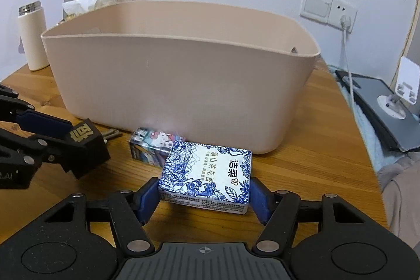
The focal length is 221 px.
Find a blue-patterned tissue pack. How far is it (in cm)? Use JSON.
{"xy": [206, 174], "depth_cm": 13.8}
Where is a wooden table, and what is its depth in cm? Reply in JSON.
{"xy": [308, 160], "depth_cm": 23.1}
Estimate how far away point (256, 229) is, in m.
0.168
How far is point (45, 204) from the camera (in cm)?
16.4
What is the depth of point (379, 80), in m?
0.542
